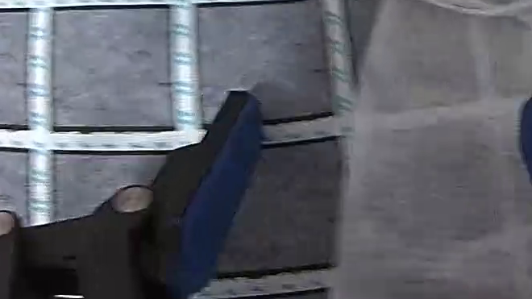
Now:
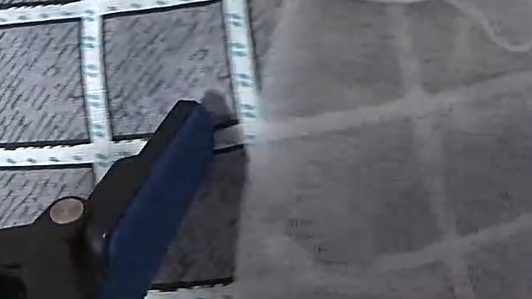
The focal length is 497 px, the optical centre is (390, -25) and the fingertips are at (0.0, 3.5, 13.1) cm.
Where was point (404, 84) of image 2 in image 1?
[480, 88]
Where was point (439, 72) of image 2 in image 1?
[510, 79]
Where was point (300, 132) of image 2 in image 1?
[390, 127]
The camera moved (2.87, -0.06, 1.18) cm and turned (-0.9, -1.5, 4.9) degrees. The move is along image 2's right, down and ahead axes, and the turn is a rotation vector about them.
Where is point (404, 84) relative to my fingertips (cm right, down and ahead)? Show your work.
In image 1: (480, 88)
Lens distortion: small
With the camera's turn undone = (480, 88) rotated by (0.9, 1.5, -4.9) degrees = (502, 72)
Disparity in x = 502 - 404 = 98 px
Pixels from centre = 502 - 390 = 112 px
Depth = (focal length * move right - pixels from centre * move ahead) / disparity = (497 * 2.87 - 112 * 1.18) / 98 = (1426.39 - 132.16) / 98 = 1294.23 / 98 = 13.2 cm
Right of the camera = (x - centre x) * depth / focal length = (404 - 390) * 13.2 / 497 = 0.4 cm
Down from the camera = (y - centre y) * depth / focal length = (84 - (-25)) * 13.2 / 497 = 2.9 cm
From the fingertips = (right, down, depth) - fingertips = (0.4, 2.9, 13.2) - (0.0, 3.5, 13.1) = (0.4, -0.6, 0.1) cm
Between the fingers? yes
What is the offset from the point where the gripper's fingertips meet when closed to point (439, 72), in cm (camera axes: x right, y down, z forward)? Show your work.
In image 1: (510, 79)
Lens distortion: small
With the camera's turn undone = (510, 79) rotated by (0.9, 1.5, -4.9) degrees = (532, 60)
Disparity in x = 532 - 439 = 93 px
Pixels from centre = 532 - 390 = 142 px
Depth = (focal length * move right - pixels from centre * move ahead) / disparity = (497 * 2.87 - 142 * 1.18) / 93 = (1426.39 - 167.56) / 93 = 1258.83 / 93 = 13.5 cm
Right of the camera = (x - centre x) * depth / focal length = (439 - 390) * 13.5 / 497 = 1.3 cm
Down from the camera = (y - centre y) * depth / focal length = (72 - (-25)) * 13.5 / 497 = 2.6 cm
From the fingertips = (right, down, depth) - fingertips = (1.3, 2.6, 13.5) - (0.0, 3.5, 13.1) = (1.3, -0.9, 0.4) cm
Between the fingers? maybe
